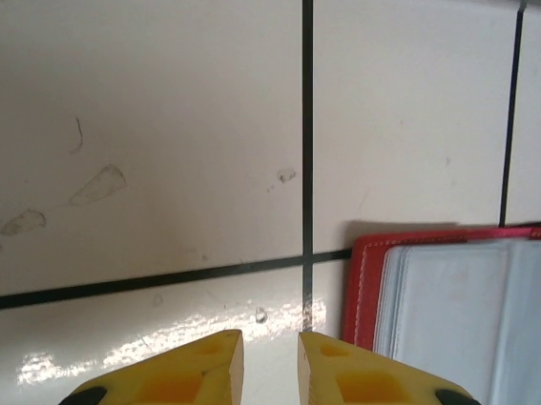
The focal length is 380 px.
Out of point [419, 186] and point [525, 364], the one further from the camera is point [525, 364].
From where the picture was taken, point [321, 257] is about 135mm away.
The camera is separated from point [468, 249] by 153mm.
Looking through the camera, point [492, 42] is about 154mm away.
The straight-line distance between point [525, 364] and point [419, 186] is 110mm.
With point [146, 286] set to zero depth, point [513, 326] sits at 59mm.
